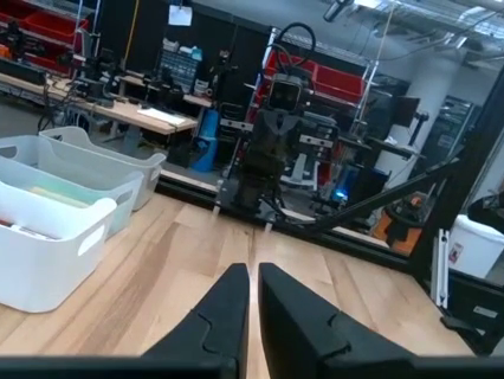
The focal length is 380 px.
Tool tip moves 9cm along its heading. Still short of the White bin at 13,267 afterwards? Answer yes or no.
yes
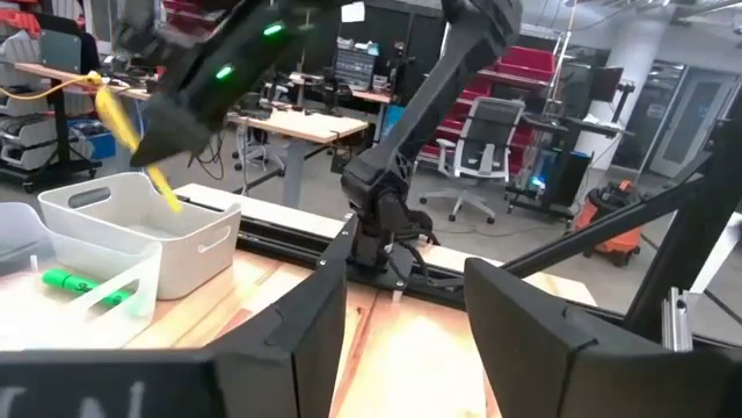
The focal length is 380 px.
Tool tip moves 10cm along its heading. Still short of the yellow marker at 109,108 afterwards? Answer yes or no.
yes
